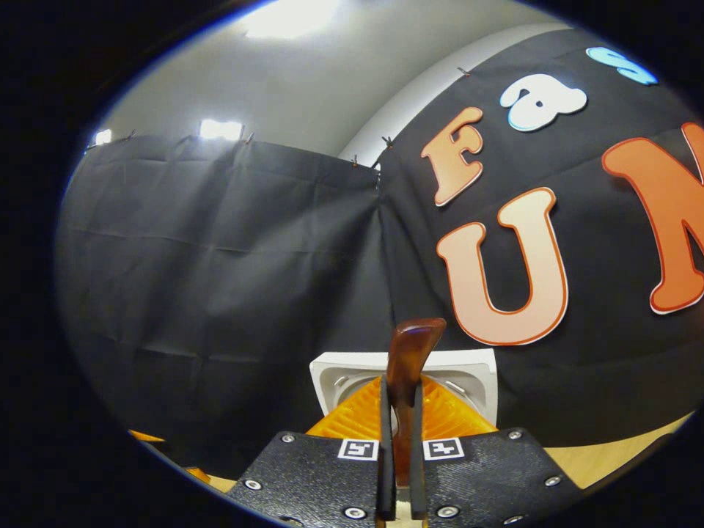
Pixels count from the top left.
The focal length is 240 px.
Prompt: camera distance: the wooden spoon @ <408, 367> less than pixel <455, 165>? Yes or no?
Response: yes

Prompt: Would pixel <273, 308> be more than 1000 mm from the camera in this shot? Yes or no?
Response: no

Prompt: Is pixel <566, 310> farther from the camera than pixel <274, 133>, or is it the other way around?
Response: Pixel <274, 133>, it's more distant.

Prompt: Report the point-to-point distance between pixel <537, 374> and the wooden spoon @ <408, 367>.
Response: 307 mm or so.

